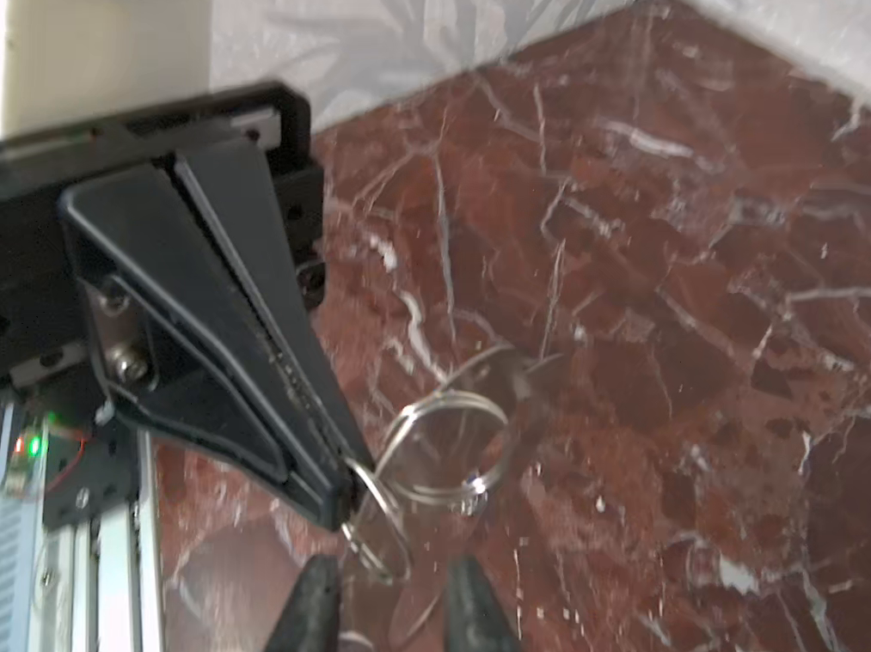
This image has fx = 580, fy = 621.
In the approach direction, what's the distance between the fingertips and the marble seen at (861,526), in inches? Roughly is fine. approx. 7 inches
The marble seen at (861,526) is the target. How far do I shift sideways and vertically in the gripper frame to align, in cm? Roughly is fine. right: 28 centimeters, down: 20 centimeters
